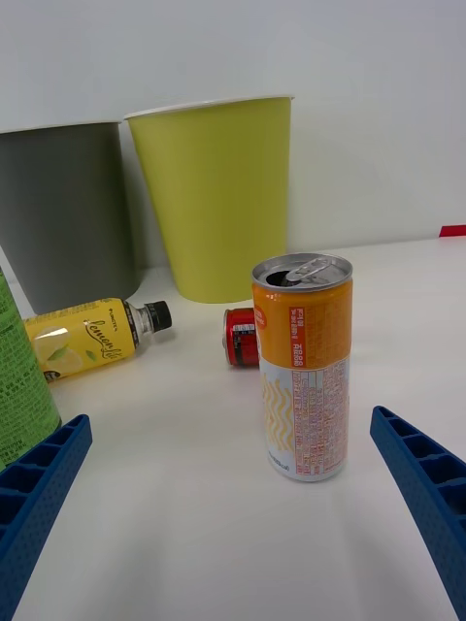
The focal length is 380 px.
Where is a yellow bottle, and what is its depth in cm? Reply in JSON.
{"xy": [89, 337], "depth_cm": 35.7}
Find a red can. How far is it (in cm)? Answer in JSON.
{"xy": [242, 337], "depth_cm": 33.1}
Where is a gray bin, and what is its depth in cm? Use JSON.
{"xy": [63, 212], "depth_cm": 44.5}
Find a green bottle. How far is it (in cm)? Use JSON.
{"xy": [18, 389], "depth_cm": 23.9}
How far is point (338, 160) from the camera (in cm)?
57.9
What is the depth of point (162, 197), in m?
0.448
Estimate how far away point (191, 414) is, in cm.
30.7
